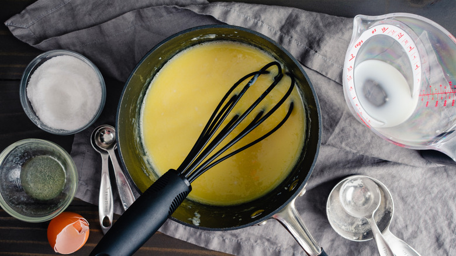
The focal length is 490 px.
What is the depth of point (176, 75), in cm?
49.0
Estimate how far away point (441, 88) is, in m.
0.51
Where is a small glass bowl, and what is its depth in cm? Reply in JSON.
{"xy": [28, 104], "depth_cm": 52.6}
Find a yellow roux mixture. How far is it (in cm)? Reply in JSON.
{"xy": [194, 109], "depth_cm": 48.8}
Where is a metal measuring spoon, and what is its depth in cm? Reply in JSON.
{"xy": [104, 188], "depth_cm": 52.2}
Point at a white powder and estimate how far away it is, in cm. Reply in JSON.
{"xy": [65, 93], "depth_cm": 51.9}
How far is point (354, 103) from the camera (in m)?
0.50
